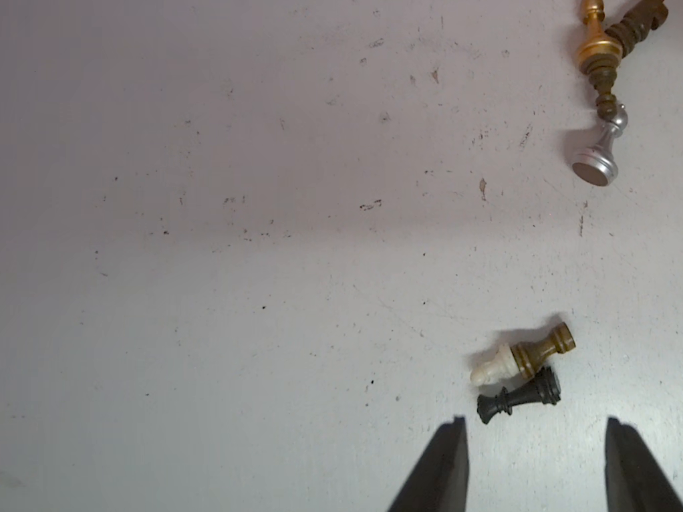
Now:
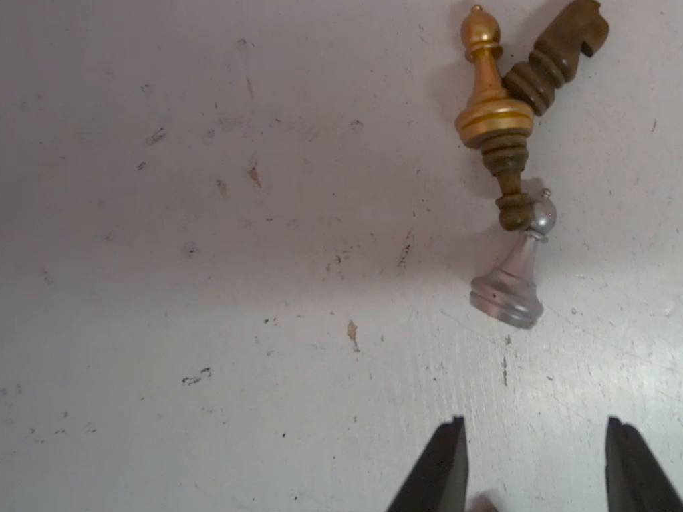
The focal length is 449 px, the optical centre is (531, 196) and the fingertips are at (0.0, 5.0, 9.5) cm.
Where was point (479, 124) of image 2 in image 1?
[590, 50]
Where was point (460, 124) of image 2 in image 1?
[576, 52]
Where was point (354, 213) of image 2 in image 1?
[495, 107]
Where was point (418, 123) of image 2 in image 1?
[544, 57]
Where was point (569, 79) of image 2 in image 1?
[643, 39]
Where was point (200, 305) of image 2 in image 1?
[383, 155]
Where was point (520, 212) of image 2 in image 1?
[609, 105]
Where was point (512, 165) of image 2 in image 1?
[607, 77]
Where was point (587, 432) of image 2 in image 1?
[632, 276]
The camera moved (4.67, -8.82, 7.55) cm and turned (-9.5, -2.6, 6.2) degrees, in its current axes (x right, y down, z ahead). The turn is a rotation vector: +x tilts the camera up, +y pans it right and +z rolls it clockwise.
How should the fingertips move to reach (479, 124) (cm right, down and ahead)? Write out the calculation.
In image 1: (590, 50)
Lens distortion: small
With the camera's turn undone = (590, 50) rotated by (9.5, 2.6, -6.2) degrees = (594, -46)
Parallax in y = -46 - 124 = -170 px
Pixels from centre = -46 - 196 = -242 px
Depth = (focal length * move down - pixels from centre * move ahead) / parallax = (449 * (-8.82) - (-242) * 7.55) / (-170) = (-3960.18 - (-1827.1)) / (-170) = -2133.08 / (-170) = 12.5 cm
Right of the camera = (x - centre x) * depth / focal length = (479 - 531) * 12.5 / 449 = -1.4 cm
Down from the camera = (y - centre y) * depth / focal length = (124 - 196) * 12.5 / 449 = -2.0 cm
From the fingertips = (right, down, depth) - fingertips = (-1.4, -2.0, 12.5) - (0.0, 5.0, 9.5) = (-1.4, -7.0, 3.0) cm
Would the fingertips close on that exact spot? no
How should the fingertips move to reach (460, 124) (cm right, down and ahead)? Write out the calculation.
In image 1: (576, 52)
Lens distortion: small
With the camera's turn undone = (576, 52) rotated by (9.5, 2.6, -6.2) degrees = (579, -42)
Parallax in y = -42 - 124 = -166 px
Pixels from centre = -42 - 196 = -238 px
Depth = (focal length * move down - pixels from centre * move ahead) / parallax = (449 * (-8.82) - (-238) * 7.55) / (-166) = (-3960.18 - (-1796.9)) / (-166) = -2163.28 / (-166) = 13.0 cm
Right of the camera = (x - centre x) * depth / focal length = (460 - 531) * 13.0 / 449 = -2.1 cm
Down from the camera = (y - centre y) * depth / focal length = (124 - 196) * 13.0 / 449 = -2.1 cm
From the fingertips = (right, down, depth) - fingertips = (-2.1, -2.1, 13.0) - (0.0, 5.0, 9.5) = (-2.1, -7.1, 3.5) cm
Would the fingertips close on that exact spot? no
